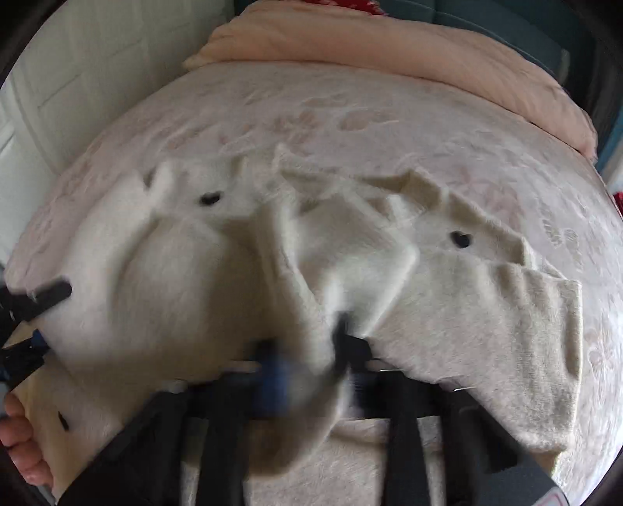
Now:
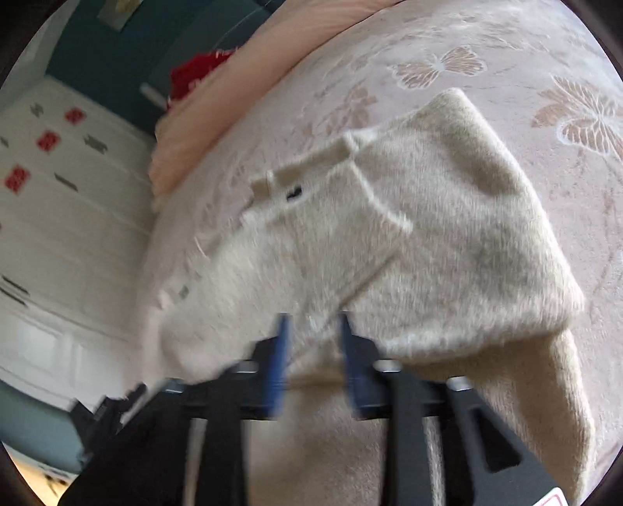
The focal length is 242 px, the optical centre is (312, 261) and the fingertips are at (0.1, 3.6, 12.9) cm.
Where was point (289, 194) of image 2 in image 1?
[451, 232]
